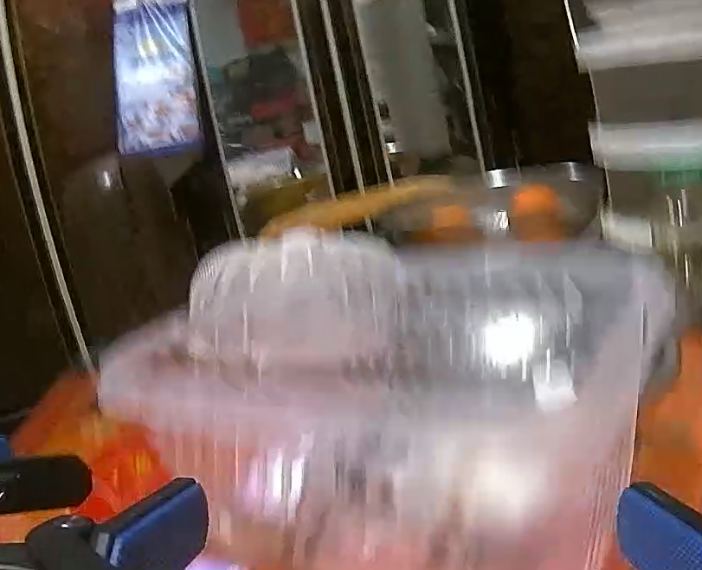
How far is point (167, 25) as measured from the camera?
113.9cm

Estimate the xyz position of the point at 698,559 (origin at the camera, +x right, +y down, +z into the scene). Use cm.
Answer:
(5.6, 4.4, 8.6)

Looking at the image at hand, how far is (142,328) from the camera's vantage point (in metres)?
0.771

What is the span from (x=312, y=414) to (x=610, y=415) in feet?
0.361

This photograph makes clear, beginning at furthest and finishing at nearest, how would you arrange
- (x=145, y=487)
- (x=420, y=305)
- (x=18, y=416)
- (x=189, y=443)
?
(x=18, y=416) > (x=145, y=487) > (x=420, y=305) > (x=189, y=443)

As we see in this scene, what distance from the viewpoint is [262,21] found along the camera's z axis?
1.217 meters

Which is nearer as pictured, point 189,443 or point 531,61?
point 189,443

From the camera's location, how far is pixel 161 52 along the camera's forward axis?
113.3 centimetres

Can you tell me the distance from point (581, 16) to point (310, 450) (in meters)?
0.553

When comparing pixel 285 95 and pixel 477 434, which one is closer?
pixel 477 434

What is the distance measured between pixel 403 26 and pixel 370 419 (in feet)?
3.934

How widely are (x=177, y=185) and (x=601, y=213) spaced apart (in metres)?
0.820

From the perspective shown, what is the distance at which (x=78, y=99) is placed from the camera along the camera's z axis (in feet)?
3.832

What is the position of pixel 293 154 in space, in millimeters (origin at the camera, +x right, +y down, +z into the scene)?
(-121, -267, 1299)

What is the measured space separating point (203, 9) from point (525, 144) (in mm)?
736

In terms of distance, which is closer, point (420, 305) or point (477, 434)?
point (477, 434)

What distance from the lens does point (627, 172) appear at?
594 mm

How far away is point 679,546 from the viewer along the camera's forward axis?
93mm

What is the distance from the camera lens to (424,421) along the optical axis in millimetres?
213

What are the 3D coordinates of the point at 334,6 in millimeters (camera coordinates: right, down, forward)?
(-43, -572, 1237)

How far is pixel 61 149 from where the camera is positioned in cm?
118.7

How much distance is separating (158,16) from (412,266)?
3.212 feet

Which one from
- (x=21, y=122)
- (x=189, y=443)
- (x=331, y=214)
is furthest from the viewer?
(x=21, y=122)
